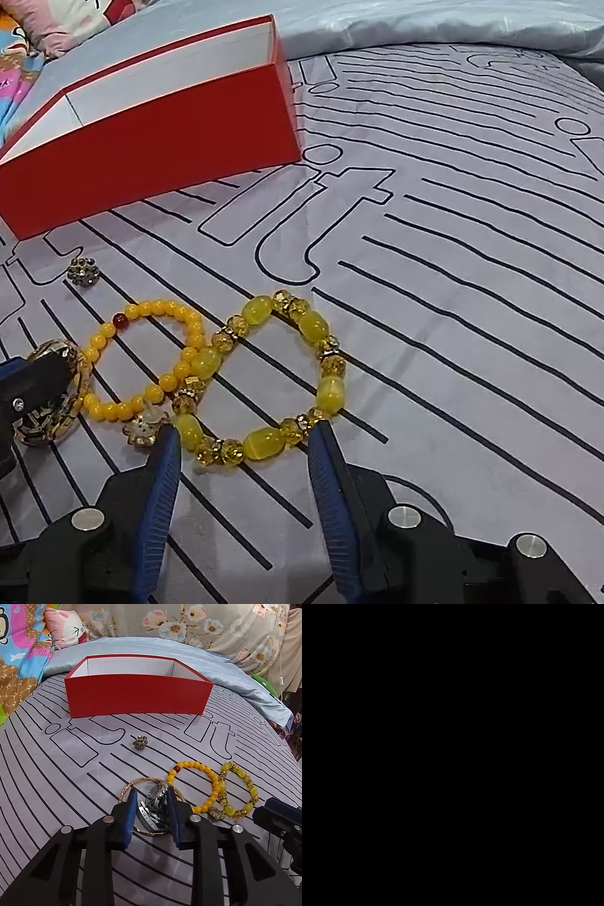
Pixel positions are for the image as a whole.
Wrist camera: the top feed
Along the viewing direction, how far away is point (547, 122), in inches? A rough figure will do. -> 10 in or so.
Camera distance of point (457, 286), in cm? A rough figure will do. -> 17 cm from the camera.
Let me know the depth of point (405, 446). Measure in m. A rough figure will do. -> Around 0.13 m.
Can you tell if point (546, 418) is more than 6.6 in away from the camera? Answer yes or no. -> no
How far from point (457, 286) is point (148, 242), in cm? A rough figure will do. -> 17 cm
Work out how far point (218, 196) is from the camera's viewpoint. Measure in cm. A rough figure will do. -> 25 cm.
